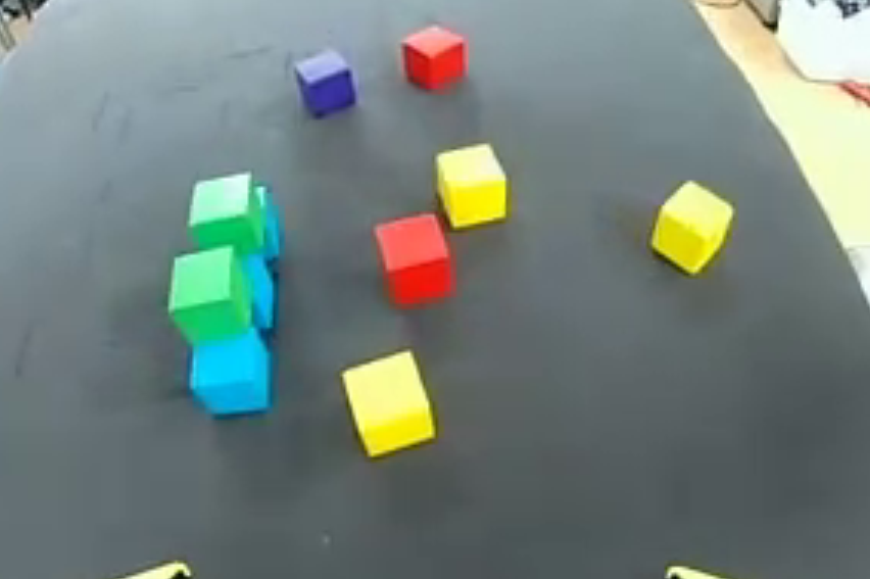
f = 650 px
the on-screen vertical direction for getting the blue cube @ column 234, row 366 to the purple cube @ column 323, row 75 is up
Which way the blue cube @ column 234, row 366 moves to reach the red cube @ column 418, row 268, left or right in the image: right.
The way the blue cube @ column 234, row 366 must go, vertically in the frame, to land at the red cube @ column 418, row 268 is up.
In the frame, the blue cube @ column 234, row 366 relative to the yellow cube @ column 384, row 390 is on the left.
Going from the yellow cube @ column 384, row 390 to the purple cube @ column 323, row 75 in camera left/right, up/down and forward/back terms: 0.050 meters left, 0.198 meters up and 0.123 meters forward.
